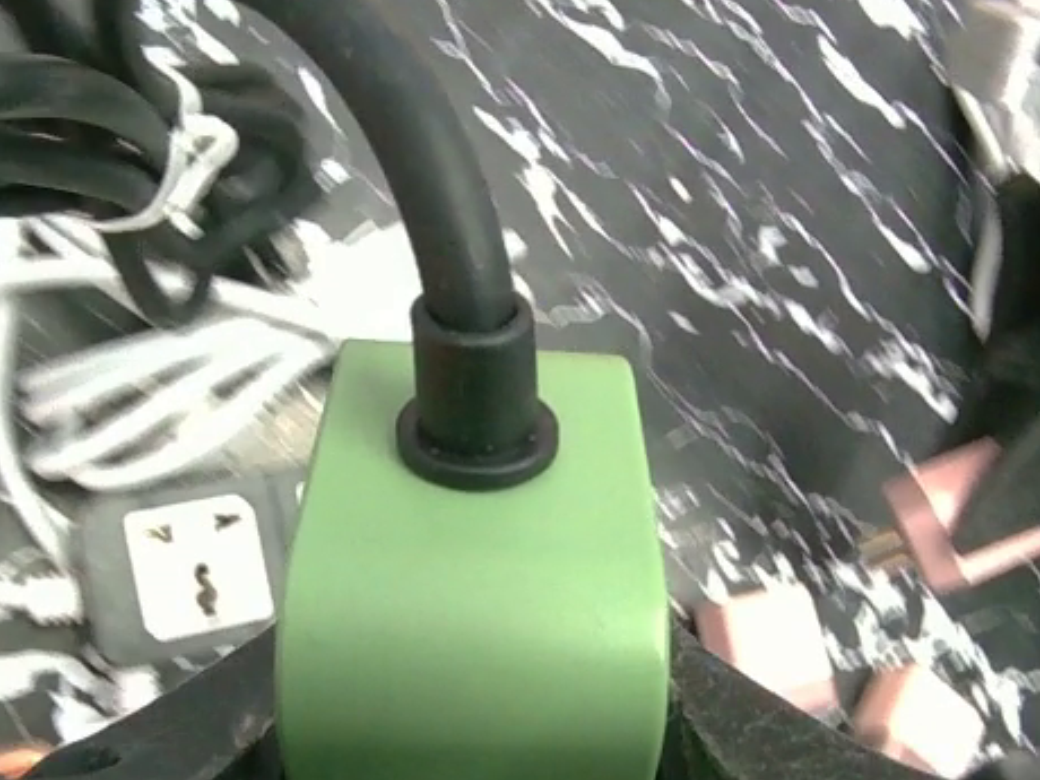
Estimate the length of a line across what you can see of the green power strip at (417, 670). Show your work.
Real size ≈ 3.3 cm
Opposite edges: (279, 665), (667, 680)
Size in the image = √((667 − 279)² + (680 − 665)²) = 388 px
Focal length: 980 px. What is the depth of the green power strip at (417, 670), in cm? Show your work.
Distance from the camera = focal length × real size ÷ size in the image = 980 × 3.3 ÷ 388 = 8.3 cm
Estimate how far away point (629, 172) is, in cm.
40.7
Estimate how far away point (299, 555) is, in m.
0.09
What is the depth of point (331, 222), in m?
0.35
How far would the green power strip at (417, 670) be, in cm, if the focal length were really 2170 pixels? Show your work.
Distance from the camera = focal length × real size ÷ size in the image = 2170 × 3.3 ÷ 388 = 18.5 cm
